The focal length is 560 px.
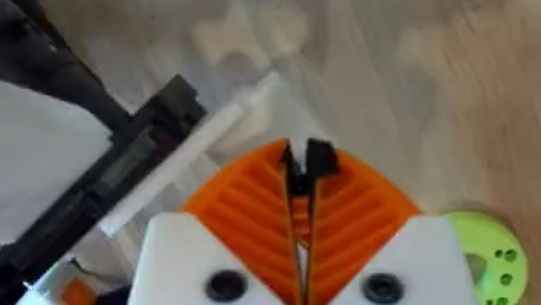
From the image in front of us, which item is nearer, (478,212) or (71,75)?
(71,75)

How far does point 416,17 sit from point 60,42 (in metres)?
0.249

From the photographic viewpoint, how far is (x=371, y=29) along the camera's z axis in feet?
1.264

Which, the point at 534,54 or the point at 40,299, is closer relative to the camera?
the point at 40,299

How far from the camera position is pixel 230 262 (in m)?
0.125

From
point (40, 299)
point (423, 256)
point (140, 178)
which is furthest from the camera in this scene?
point (40, 299)

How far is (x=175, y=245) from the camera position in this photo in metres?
0.130

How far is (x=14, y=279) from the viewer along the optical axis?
23.0 cm

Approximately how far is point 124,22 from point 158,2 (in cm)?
2.8

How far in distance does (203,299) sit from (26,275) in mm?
146

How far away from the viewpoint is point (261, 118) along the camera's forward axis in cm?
21.6

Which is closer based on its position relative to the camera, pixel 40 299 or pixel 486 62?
pixel 40 299

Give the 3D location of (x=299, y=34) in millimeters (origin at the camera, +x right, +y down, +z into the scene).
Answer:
(20, -82, 388)

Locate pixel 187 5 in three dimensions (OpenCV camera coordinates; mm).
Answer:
(-57, -102, 389)

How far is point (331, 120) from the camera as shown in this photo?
402 mm

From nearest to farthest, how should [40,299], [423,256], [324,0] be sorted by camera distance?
[423,256], [40,299], [324,0]

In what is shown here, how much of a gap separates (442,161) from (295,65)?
12.9 centimetres

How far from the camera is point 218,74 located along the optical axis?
39.9cm

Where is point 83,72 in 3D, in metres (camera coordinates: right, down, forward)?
(-0.079, -0.034, 0.240)

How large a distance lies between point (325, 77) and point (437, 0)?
0.092 meters

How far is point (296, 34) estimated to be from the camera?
389mm

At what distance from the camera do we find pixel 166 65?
0.400 metres

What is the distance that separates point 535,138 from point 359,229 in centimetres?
31.2
